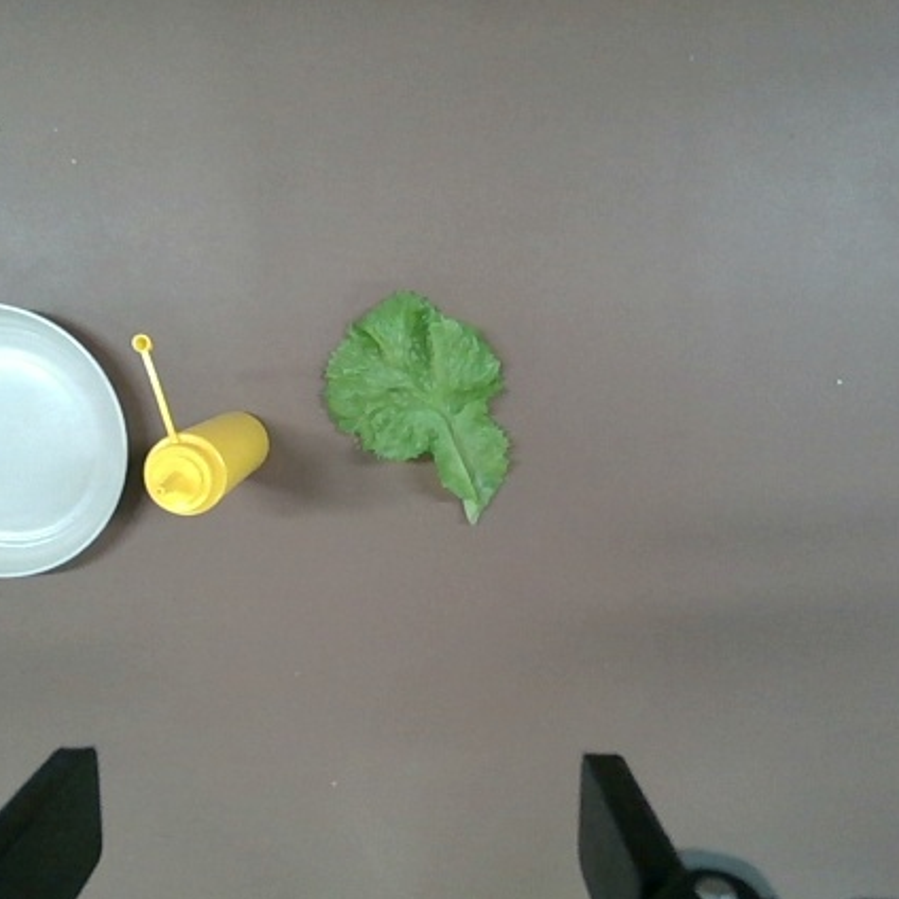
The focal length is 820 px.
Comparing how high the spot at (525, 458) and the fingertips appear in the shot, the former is higher.
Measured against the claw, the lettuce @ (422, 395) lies right.
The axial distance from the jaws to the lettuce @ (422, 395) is 17 inches.
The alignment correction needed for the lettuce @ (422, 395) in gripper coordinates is 1 inch to the right and 3 inches up.
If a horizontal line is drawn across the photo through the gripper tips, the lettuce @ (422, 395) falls above it.
